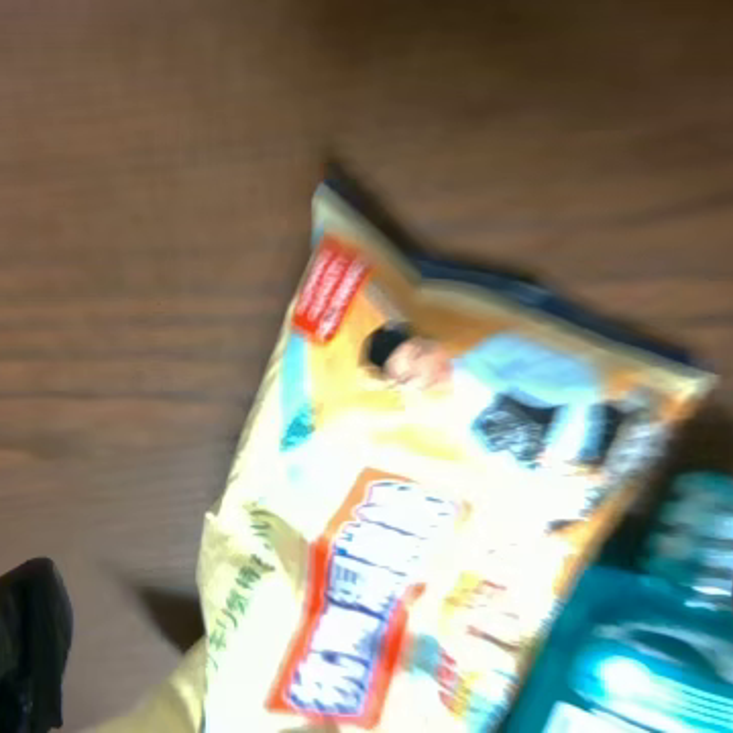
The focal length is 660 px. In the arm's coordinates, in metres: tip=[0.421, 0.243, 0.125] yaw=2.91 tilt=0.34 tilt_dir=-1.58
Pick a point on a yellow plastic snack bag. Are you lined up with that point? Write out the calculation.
Yellow plastic snack bag: at (463, 420)
Spot straight below the gripper: (408, 459)
Error right in the picture ≈ 0.015 m
Error up in the picture ≈ 0.010 m
Picture right, in the arm's axes = (cos(yaw), sin(yaw)) = (cos(2.91), sin(2.91)) = (-0.973, 0.230)
Picture up, in the arm's axes = (-sin(yaw), cos(yaw)) = (-0.230, -0.973)
Move = error right × picture right + error up × picture up = 0.015 × (-0.973, 0.230) + 0.010 × (-0.230, -0.973) = (-0.017, -0.006) m
Goal = tip + move = (0.421, 0.243) + (-0.017, -0.006) = (0.404, 0.237) m
Length of the move = √((-0.017)² + (-0.006)²) = 0.018 m
Lined up (within 0.02 m)? 0.018 < 0.02, so yes
